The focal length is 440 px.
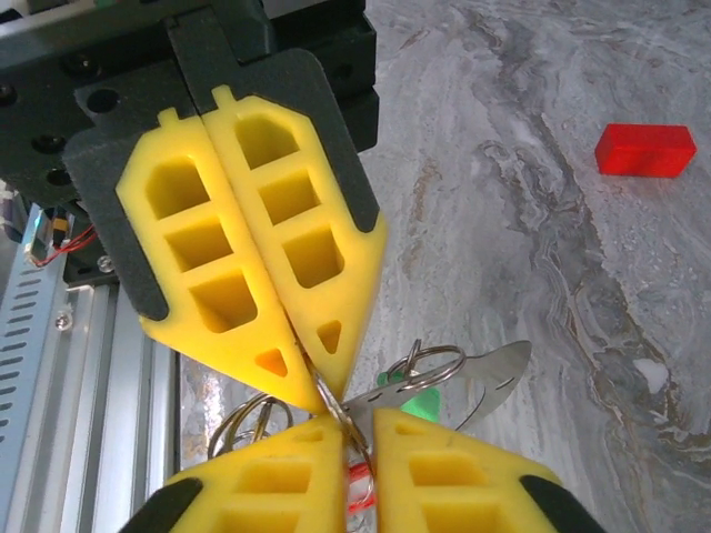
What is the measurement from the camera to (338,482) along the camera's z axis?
64mm

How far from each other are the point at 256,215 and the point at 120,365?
26.5cm

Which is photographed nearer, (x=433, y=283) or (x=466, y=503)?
(x=466, y=503)

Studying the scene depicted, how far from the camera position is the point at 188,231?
0.082m

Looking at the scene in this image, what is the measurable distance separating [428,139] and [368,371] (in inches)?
8.82

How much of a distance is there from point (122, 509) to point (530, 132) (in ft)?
1.361

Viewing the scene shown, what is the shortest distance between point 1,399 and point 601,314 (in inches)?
15.84

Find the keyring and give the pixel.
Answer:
(333,402)

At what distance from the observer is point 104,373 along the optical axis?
0.290 meters

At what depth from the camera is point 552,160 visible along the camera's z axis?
369 millimetres

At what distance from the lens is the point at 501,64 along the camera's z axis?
0.449 meters

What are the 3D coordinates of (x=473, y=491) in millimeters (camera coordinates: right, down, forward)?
(16, 31, 60)

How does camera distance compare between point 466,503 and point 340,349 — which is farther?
point 340,349

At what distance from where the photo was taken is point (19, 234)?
0.366 meters

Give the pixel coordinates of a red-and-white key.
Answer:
(358, 480)

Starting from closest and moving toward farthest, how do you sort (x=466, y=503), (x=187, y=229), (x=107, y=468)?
(x=466, y=503), (x=187, y=229), (x=107, y=468)

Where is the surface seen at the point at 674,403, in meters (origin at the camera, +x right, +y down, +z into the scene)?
(0.188, 0.081, 0.254)

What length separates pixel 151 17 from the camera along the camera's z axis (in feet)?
0.277

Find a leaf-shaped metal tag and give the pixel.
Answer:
(494, 372)

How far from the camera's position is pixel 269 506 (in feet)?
0.193
